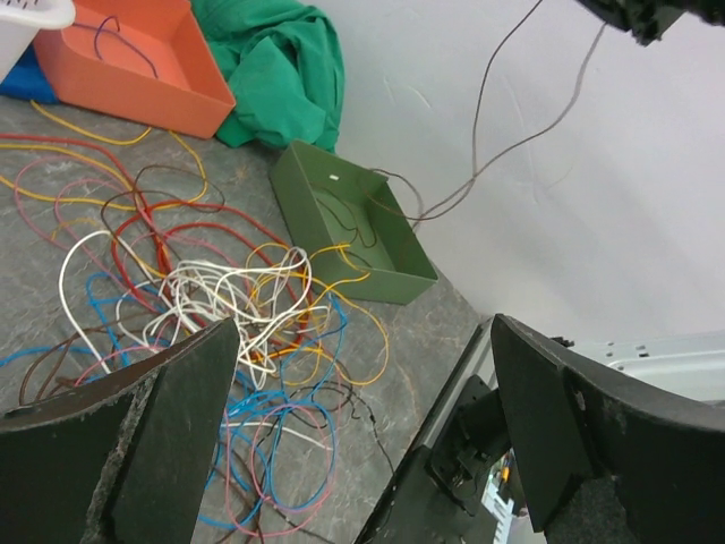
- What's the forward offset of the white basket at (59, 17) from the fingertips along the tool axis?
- 25.2 cm
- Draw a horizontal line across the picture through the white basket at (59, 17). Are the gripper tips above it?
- no
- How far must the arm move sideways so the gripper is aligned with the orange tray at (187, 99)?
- 19.6 cm to the left
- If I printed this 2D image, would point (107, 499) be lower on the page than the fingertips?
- yes
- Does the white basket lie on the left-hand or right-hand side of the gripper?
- left
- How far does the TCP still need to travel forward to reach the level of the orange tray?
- 37.4 cm
